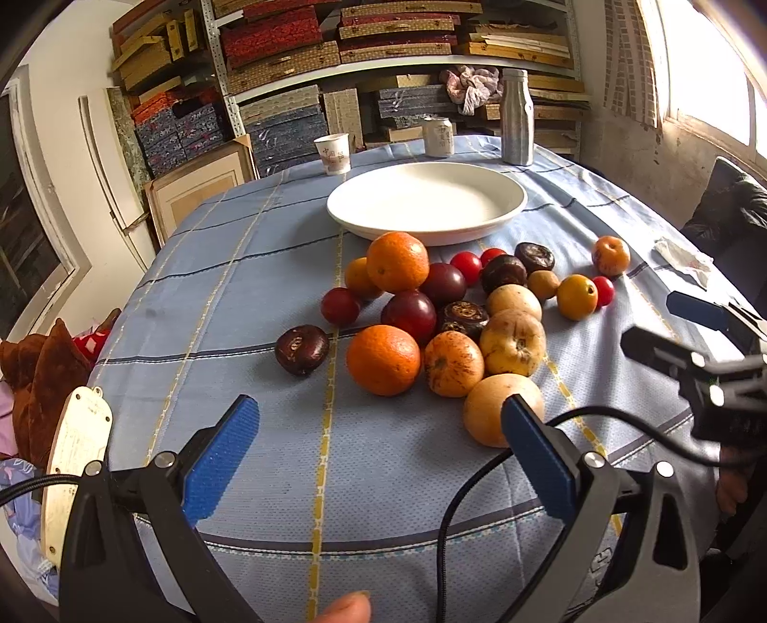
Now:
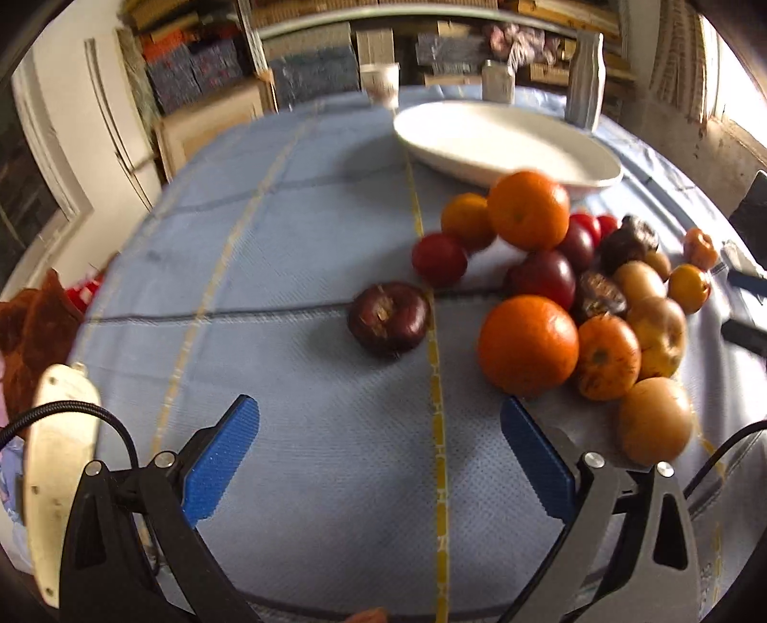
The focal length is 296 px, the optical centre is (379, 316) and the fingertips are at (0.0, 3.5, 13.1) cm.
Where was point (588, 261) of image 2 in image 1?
[459, 292]
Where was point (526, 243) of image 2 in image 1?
[390, 288]
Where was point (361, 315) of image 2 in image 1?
[280, 348]
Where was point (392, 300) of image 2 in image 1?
[301, 337]
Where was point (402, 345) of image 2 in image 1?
[305, 366]
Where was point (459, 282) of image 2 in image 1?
[358, 321]
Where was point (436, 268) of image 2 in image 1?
[335, 313]
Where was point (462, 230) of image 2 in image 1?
[355, 284]
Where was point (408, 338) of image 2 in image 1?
[309, 361]
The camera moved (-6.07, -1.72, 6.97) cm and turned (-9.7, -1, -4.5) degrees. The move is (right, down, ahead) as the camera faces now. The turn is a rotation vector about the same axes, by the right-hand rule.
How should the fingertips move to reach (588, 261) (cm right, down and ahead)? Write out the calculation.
In image 1: (459, 292)
Lens distortion: too large to triangulate
Depth: about 14.7 cm
Right of the camera: about 13.0 cm
Down from the camera: about -3.4 cm
From the fingertips = (right, down, depth) - fingertips = (13.0, -3.4, 14.7) - (0.0, 3.5, 13.1) = (13.0, -6.9, 1.6) cm
Between the fingers? no
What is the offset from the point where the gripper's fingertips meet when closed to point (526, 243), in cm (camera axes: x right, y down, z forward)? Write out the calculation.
In image 1: (390, 288)
Lens distortion: too large to triangulate
Depth: about 13.6 cm
Right of the camera: about 7.6 cm
Down from the camera: about -3.8 cm
From the fingertips = (right, down, depth) - fingertips = (7.6, -3.8, 13.6) - (0.0, 3.5, 13.1) = (7.6, -7.3, 0.5) cm
Between the fingers? no
